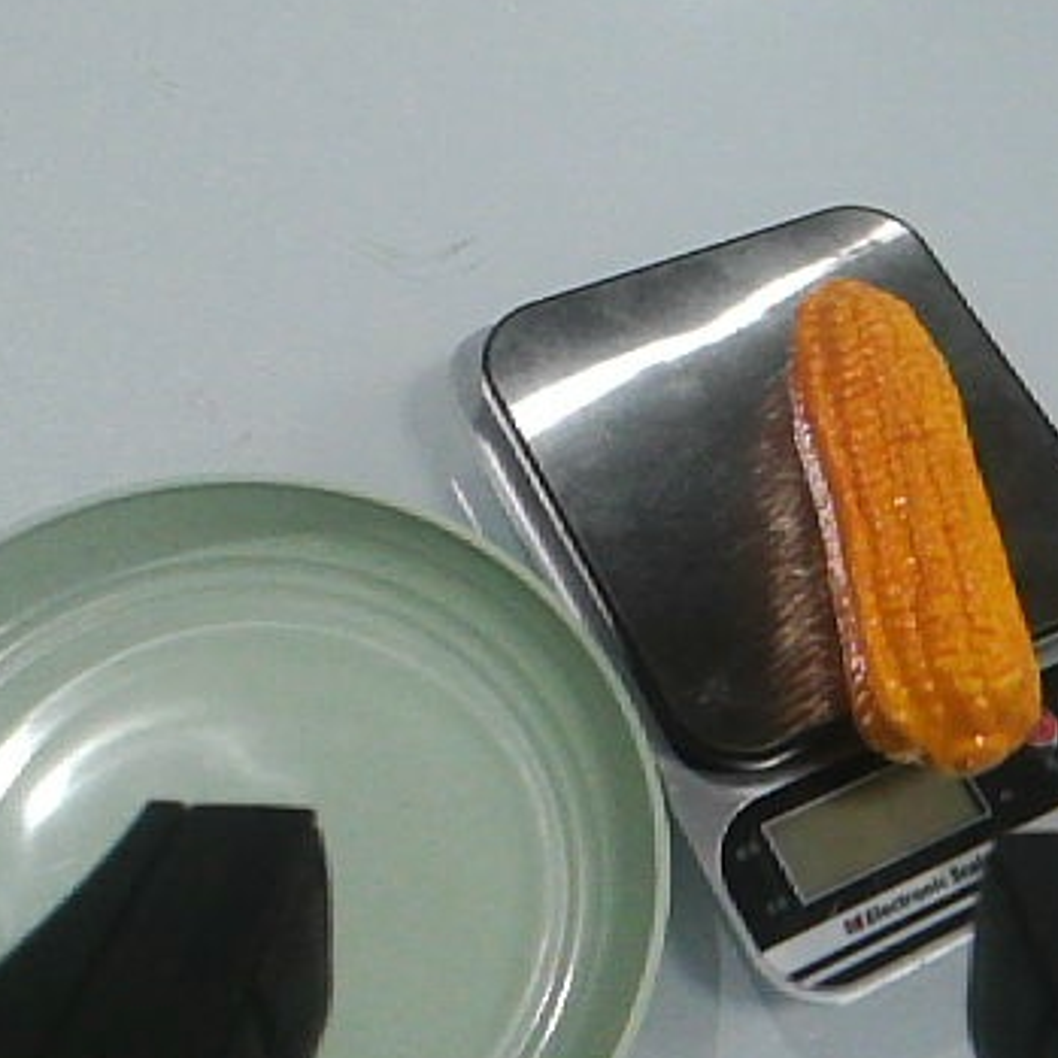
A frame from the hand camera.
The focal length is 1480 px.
Could you tell me the width of the corn?
Answer:
38 millimeters
Distance of the corn from the lens?
Answer:
319 millimeters
